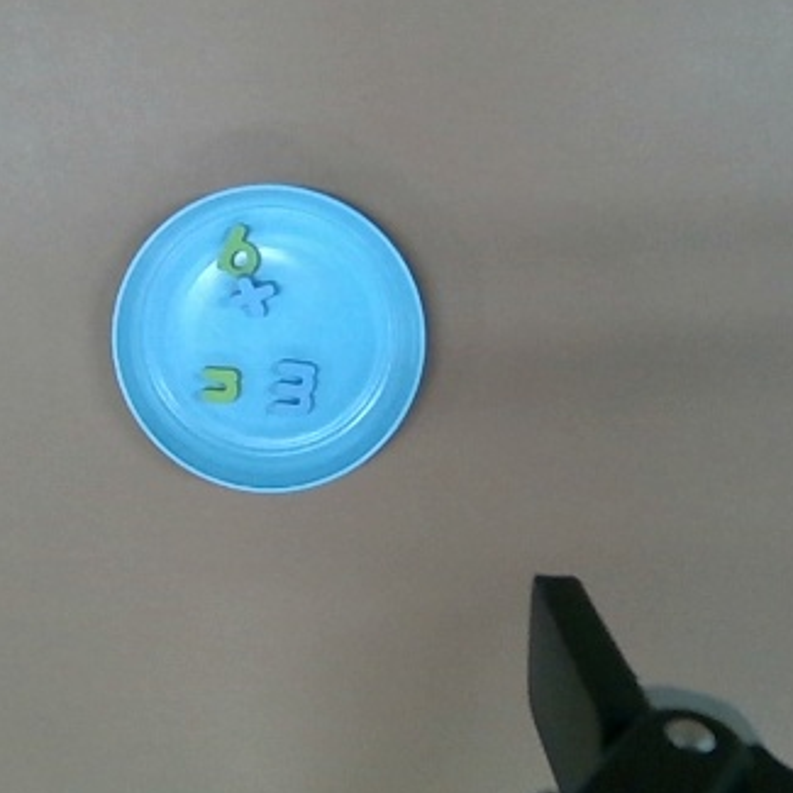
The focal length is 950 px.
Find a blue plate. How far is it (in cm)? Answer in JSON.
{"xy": [267, 320], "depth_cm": 62.2}
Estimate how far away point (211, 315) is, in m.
0.621
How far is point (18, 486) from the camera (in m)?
0.643
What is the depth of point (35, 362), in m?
0.632
